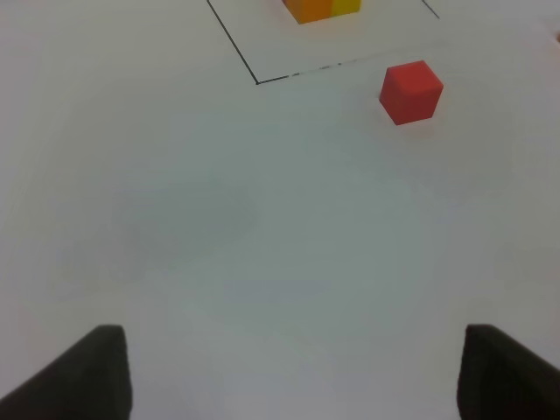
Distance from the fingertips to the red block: 0.395 m.
